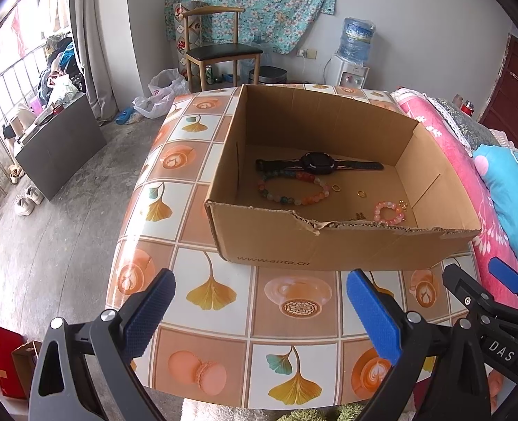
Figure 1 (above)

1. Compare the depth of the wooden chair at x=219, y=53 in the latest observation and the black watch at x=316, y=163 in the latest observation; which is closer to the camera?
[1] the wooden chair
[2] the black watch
[2]
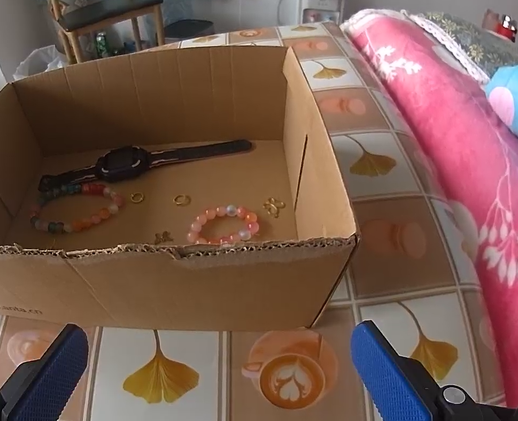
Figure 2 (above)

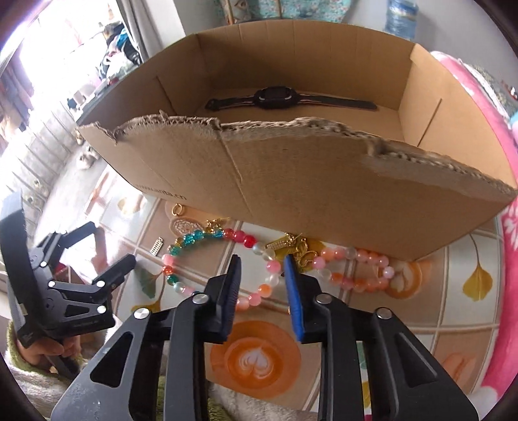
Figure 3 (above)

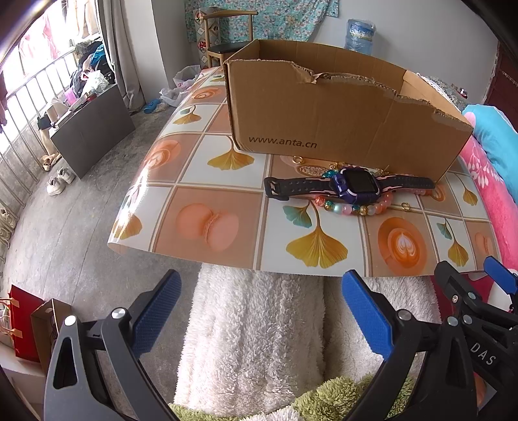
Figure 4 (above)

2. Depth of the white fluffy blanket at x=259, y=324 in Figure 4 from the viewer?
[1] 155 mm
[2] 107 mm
[1]
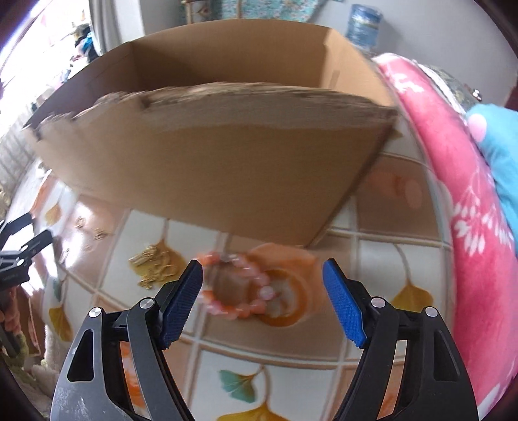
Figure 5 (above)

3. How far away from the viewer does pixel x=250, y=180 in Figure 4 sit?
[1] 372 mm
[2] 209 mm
[2]
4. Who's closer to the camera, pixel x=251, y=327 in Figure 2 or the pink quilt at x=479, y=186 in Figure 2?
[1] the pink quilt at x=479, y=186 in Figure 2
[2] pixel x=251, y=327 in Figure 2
[2]
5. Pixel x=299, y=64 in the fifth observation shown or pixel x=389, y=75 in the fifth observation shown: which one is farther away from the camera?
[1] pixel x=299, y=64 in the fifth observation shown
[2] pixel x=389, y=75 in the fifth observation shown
[2]
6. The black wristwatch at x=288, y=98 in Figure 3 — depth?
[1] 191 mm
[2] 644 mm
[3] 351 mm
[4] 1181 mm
[1]
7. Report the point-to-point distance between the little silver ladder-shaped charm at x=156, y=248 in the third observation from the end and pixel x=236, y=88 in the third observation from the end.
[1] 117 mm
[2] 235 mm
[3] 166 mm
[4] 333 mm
[2]
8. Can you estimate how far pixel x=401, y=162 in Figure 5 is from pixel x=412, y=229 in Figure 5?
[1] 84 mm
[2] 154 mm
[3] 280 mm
[1]
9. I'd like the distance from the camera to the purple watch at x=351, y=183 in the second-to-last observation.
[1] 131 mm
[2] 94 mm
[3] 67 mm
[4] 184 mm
[4]
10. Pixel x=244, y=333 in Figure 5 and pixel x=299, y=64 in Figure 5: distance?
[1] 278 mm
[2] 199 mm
[1]
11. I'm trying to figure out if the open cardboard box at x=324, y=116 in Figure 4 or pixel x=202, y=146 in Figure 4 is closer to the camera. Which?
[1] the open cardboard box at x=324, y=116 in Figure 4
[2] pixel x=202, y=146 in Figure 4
[1]
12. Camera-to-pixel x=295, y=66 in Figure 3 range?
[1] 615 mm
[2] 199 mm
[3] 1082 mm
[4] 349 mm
[2]
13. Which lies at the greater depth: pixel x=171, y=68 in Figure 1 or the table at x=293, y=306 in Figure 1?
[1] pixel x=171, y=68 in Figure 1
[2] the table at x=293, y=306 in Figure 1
[1]
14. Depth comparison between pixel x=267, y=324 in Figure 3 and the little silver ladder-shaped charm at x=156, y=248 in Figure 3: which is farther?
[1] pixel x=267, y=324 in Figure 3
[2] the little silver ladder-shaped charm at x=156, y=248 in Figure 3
[2]
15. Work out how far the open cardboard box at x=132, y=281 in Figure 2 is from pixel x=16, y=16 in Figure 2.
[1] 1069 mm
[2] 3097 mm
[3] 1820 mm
[3]
